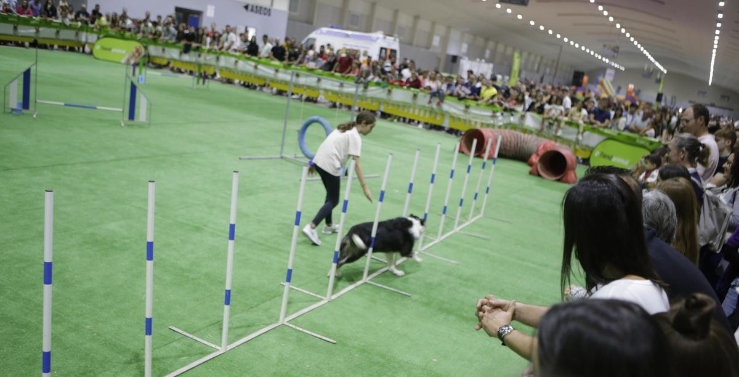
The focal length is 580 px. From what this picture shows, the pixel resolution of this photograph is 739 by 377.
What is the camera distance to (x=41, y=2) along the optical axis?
2173cm

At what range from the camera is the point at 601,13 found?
33.0 m

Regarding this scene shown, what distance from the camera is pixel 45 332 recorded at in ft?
9.05

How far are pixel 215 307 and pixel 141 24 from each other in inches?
927

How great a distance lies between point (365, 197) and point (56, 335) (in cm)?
615

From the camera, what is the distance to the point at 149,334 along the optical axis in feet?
11.4

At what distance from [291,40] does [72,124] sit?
624 inches

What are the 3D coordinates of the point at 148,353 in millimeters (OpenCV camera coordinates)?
(-1324, 989, 3480)

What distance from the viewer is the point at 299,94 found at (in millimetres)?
23000

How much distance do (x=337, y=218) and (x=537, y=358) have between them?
7272 mm

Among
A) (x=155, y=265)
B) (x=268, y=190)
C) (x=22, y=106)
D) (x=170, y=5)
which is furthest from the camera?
(x=170, y=5)

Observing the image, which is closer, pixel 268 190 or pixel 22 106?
pixel 268 190

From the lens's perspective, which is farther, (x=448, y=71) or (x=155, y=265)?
(x=448, y=71)

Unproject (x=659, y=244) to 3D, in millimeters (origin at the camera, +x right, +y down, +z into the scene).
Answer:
(1298, 249, 2602)

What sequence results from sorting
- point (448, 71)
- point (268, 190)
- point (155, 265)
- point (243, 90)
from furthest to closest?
point (448, 71), point (243, 90), point (268, 190), point (155, 265)

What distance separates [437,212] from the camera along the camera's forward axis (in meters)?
9.66

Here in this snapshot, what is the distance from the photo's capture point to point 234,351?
4.29 m

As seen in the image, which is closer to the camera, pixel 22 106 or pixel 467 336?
pixel 467 336

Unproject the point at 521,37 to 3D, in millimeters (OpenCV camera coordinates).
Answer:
(15342, -15157, 58594)

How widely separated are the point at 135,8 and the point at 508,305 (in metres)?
29.9

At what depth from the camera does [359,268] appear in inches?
262

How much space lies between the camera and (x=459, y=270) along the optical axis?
23.1 feet

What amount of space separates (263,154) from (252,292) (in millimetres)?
6637
